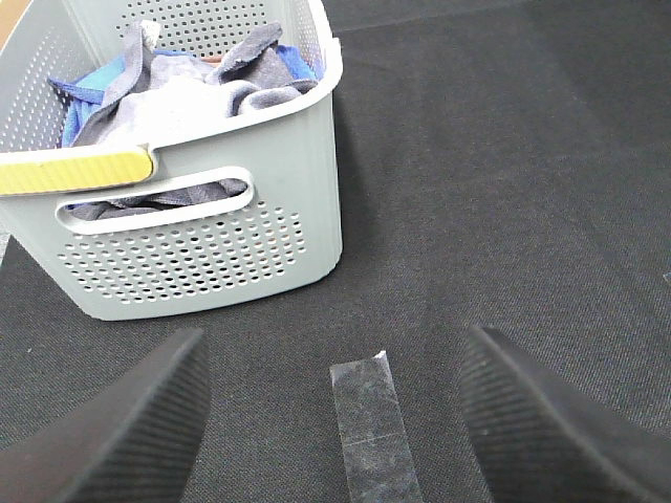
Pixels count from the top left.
Can you tell how far the mat located at (503, 157) is from the camera? Tell me briefly. Not visible? Then just say "can't see it". -> It's 20.4 inches away.
In this image, is point (317, 320) over 10 inches away from the camera? -> Yes
Locate a blue cloth with one point. Not visible? Then just say "can't see it". -> (79, 105)
At which pixel can you see the basket, and how far away, in inches? Not visible? Then just say "can't see it". -> (211, 263), 14.9 inches
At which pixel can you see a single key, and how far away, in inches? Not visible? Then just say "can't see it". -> can't see it
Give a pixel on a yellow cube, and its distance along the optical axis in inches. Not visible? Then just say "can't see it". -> can't see it
